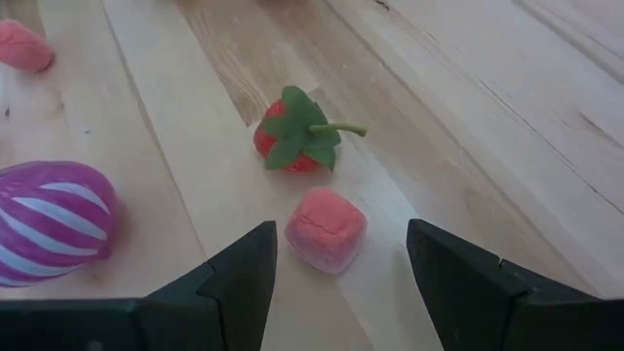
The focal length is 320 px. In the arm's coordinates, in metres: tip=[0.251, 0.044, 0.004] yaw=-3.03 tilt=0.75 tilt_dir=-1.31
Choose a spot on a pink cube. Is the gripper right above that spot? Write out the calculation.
Pink cube: at (326, 227)
Spot straight below the gripper: (344, 232)
Error right in the image: about -0.007 m
Error up in the image: about 0.002 m
Image right, in the arm's axes = (cos(yaw), sin(yaw)) = (cos(-3.03), sin(-3.03)) = (-0.994, -0.111)
Image up, in the arm's axes = (-sin(yaw), cos(yaw)) = (0.111, -0.994)
Move = error right * image right + error up * image up = -0.007 * (-0.994, -0.111) + 0.002 * (0.111, -0.994) = (0.007, -0.001) m
New position = tip + move = (0.251, 0.044) + (0.007, -0.001) = (0.258, 0.043) m
Distance to move = sqrt(0.007^2 + (-0.001)^2) = 0.007 m
Lined up (within 0.02 m)? 0.007 < 0.02, so yes
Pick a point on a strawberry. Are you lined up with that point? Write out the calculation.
Strawberry: at (292, 132)
Spot straight below the gripper: (344, 232)
Error right in the image: about -0.019 m
Error up in the image: about 0.038 m
Image right, in the arm's axes = (cos(yaw), sin(yaw)) = (cos(-3.03), sin(-3.03)) = (-0.994, -0.111)
Image up, in the arm's axes = (-sin(yaw), cos(yaw)) = (0.111, -0.994)
Move = error right * image right + error up * image up = -0.019 * (-0.994, -0.111) + 0.038 * (0.111, -0.994) = (0.023, -0.036) m
New position = tip + move = (0.251, 0.044) + (0.023, -0.036) = (0.274, 0.008) m
Distance to move = sqrt(0.023^2 + (-0.036)^2) = 0.043 m
Lined up (within 0.02 m)? 0.043 >= 0.02, so no
